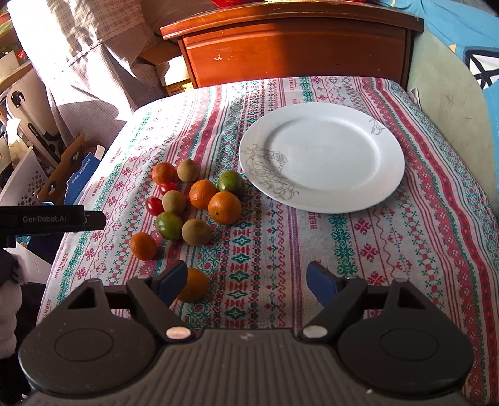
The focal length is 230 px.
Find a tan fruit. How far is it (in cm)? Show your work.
Pixel: (196, 233)
Opposite edges: (185, 222), (206, 243)
Span in the image = √((206 − 185)² + (243 − 222)²) = 30 px
Physical span ≈ 2.8 cm
Distance from the camera = focal length × physical span ÷ span in the image = 230 × 2.8 ÷ 30 = 21.5 cm
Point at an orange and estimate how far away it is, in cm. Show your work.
Pixel: (224, 207)
Opposite edges: (209, 202), (240, 213)
Span in the image = √((240 − 209)² + (213 − 202)²) = 33 px
Physical span ≈ 3.2 cm
Distance from the camera = focal length × physical span ÷ span in the image = 230 × 3.2 ÷ 33 = 22.3 cm
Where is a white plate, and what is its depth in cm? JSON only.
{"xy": [314, 157], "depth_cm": 26.6}
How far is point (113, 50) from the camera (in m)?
0.411
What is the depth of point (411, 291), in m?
0.068
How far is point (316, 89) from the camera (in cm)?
36.9
